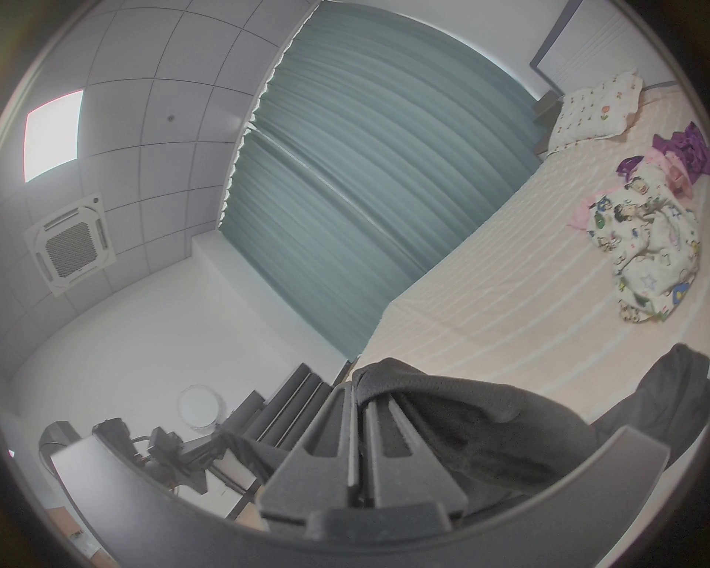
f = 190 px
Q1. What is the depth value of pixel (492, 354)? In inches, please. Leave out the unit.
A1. 13.6

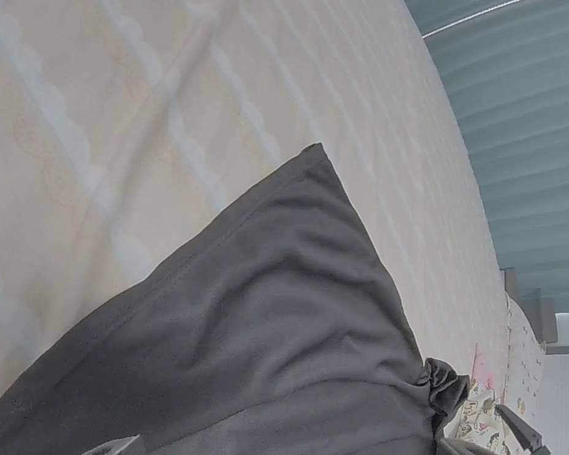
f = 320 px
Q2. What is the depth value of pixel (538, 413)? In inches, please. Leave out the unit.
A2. 42.0

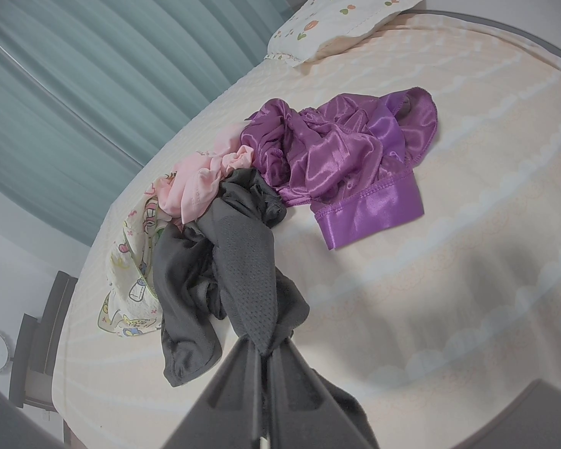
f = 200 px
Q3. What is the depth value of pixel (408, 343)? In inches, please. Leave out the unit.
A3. 4.3

